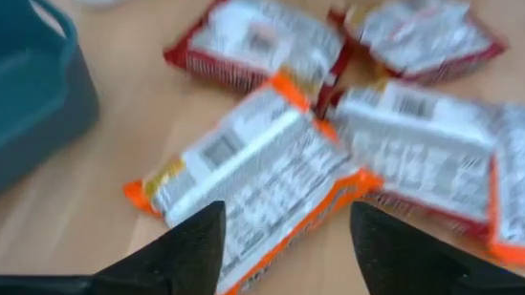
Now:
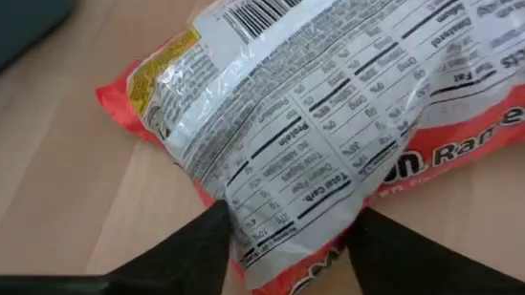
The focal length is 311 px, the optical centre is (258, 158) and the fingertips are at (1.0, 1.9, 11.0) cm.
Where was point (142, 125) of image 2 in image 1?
[151, 208]
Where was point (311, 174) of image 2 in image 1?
[245, 232]
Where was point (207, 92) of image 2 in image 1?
[190, 194]
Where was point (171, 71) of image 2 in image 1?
[170, 181]
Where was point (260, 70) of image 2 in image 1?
[218, 184]
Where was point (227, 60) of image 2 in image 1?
[201, 178]
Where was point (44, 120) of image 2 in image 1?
[79, 193]
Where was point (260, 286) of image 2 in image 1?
[224, 293]
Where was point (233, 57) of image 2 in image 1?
[204, 177]
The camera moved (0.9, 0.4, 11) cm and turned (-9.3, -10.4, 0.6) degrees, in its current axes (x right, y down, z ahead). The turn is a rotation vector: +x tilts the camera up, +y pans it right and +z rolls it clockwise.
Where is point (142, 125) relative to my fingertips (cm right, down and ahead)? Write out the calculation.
Same point in image 1: (151, 208)
Lens distortion: small
Corrected for the turn = (151, 208) rotated by (9.3, 10.4, -0.6) degrees = (212, 157)
Parallax in x = 212 − 142 = 70 px
Pixels from centre = 212 − 258 = -46 px
Depth = (focal length × move right − pixels from centre × move ahead) / parallax = (311 × 0.9 − (-46) × 11) / 70 = (279.9 − (-506)) / 70 = 785.9 / 70 = 11.2 cm
Right of the camera = (x − centre x) × depth / focal length = (142 − 258) × 11.2 / 311 = -4.2 cm
Down from the camera = (y − centre y) × depth / focal length = (125 − 158) × 11.2 / 311 = -1.2 cm
Offset = (right, down, depth) − fingertips = (-4.2, -1.2, 11.2) − (1.0, 1.9, 11.0) = (-5.2, -3.1, 0.2) cm
Between the fingers? no
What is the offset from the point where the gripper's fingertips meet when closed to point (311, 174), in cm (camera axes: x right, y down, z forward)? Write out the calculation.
Same point in image 1: (245, 232)
Lens distortion: too large to triangulate
Depth ≈ 8.4 cm
Right of the camera = (x − centre x) × depth / focal length = (311 − 258) × 8.4 / 311 = 1.4 cm
Down from the camera = (y − centre y) × depth / focal length = (174 − 158) × 8.4 / 311 = 0.4 cm
Offset = (right, down, depth) − fingertips = (1.4, 0.4, 8.4) − (1.0, 1.9, 11.0) = (0.4, -1.5, -2.6) cm
Between the fingers? no
